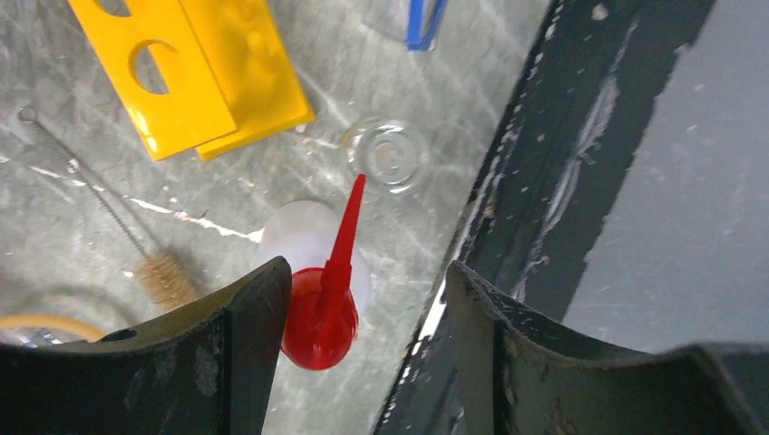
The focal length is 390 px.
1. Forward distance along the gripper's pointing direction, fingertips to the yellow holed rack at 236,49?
5.7in.
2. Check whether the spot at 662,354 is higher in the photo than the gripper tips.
No.
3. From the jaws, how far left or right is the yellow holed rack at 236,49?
3.3in to the left.
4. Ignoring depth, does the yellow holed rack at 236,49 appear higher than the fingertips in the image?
Yes.
